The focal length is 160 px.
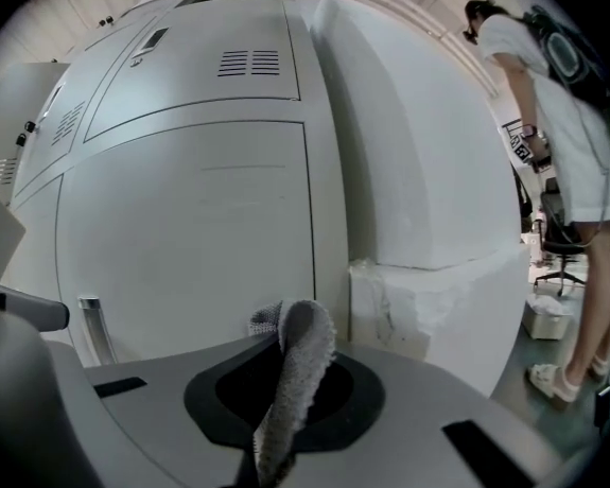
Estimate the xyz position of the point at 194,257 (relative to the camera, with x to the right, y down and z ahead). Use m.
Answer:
(-0.078, 0.009, 0.099)

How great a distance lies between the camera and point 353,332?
0.12 metres

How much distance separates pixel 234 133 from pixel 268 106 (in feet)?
0.14

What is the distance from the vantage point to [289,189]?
0.387ft

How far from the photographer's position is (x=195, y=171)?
101 mm

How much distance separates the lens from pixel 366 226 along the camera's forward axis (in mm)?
141

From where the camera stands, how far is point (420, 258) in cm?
10.5

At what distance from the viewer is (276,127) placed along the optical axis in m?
0.12

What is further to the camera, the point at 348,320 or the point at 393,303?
the point at 348,320

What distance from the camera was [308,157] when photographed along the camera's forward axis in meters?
0.12

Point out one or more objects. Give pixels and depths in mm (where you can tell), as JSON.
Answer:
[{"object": "grey knitted cloth", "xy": [305, 348]}, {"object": "white pillar", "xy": [423, 168], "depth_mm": 96}]

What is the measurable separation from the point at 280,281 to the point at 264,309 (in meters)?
0.02

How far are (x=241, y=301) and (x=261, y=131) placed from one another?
0.446ft

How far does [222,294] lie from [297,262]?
6.0 cm

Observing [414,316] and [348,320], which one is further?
[348,320]

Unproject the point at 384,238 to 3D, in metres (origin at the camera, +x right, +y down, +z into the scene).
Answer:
(0.067, -0.005, 0.128)

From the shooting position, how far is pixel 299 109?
0.408 feet

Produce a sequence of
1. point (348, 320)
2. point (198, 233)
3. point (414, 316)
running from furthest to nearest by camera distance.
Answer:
point (348, 320) → point (198, 233) → point (414, 316)
